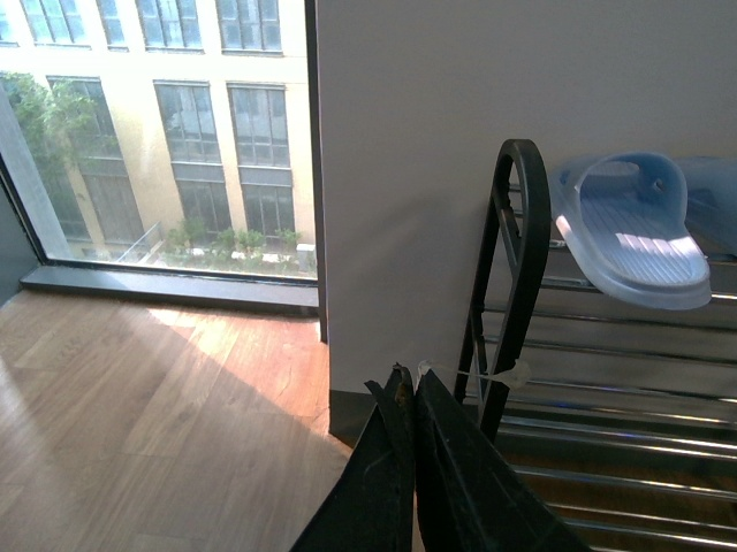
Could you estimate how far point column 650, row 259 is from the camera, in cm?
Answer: 29.2 cm
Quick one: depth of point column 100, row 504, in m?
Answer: 0.658 m
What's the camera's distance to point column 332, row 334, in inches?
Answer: 24.5 in
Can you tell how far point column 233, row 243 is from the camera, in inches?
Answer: 40.8 in
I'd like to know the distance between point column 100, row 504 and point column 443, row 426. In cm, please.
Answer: 76.6 cm
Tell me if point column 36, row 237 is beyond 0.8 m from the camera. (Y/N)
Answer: Y
